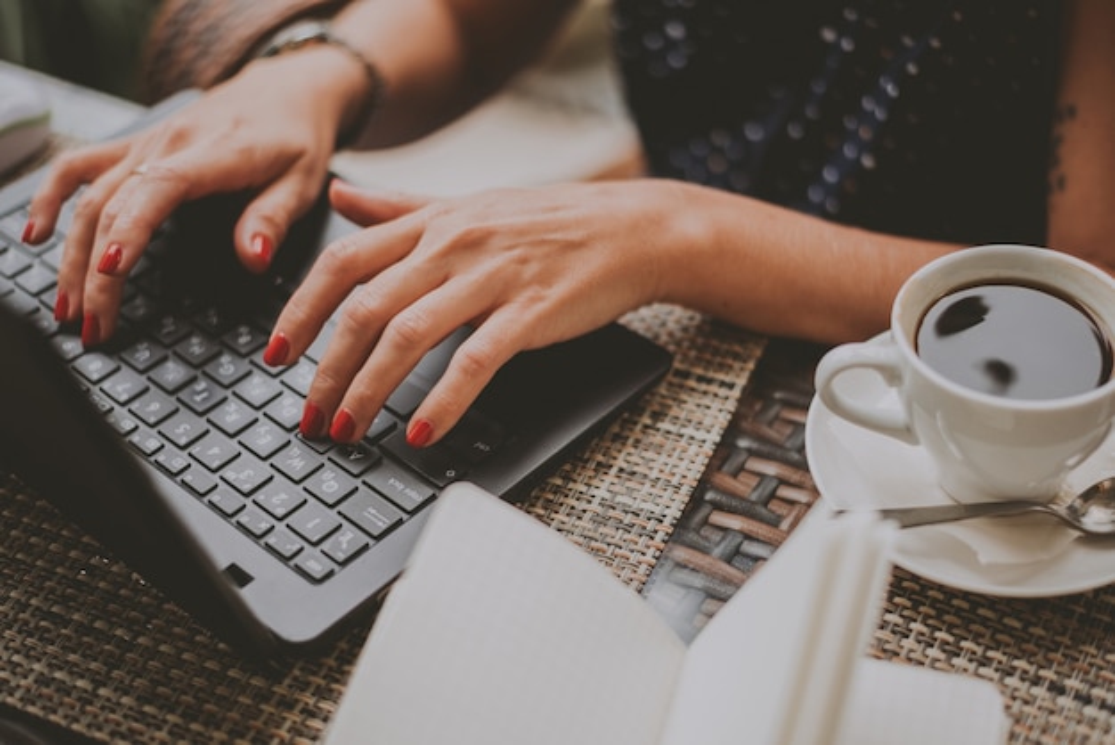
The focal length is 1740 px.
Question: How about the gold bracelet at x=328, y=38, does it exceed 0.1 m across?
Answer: no

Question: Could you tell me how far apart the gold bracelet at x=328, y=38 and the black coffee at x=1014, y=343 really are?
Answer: around 0.393 m

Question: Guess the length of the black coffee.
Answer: around 0.068 m

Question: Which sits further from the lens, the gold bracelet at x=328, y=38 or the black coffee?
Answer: the gold bracelet

